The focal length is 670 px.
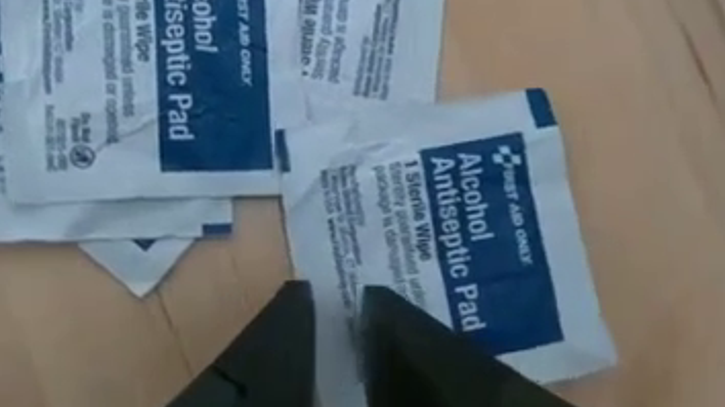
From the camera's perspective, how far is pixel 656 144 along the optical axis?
0.426 feet

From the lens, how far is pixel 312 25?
115 millimetres

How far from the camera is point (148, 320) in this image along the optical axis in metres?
0.10

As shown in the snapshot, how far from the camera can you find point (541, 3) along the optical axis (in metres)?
0.13

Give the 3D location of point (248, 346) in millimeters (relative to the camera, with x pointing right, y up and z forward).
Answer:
(-14, -17, 80)

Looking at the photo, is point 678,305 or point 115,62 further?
point 678,305

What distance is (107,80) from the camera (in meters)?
0.10

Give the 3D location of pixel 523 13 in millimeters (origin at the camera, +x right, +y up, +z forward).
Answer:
(29, 35, 126)

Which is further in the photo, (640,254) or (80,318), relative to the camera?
(640,254)

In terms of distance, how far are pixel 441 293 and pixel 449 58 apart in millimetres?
42

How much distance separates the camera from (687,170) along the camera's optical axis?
0.13 meters

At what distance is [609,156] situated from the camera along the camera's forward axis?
0.13 meters

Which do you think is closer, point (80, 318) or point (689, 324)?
point (80, 318)

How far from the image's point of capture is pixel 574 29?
129 millimetres

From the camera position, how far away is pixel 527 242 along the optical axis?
4.75 inches

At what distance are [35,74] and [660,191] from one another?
11.1 cm

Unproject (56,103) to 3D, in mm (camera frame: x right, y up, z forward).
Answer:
(-49, 16, 102)

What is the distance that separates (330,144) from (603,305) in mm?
56

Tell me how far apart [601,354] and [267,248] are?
0.201ft

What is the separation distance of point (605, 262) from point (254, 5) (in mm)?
76

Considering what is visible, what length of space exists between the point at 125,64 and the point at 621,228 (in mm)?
91
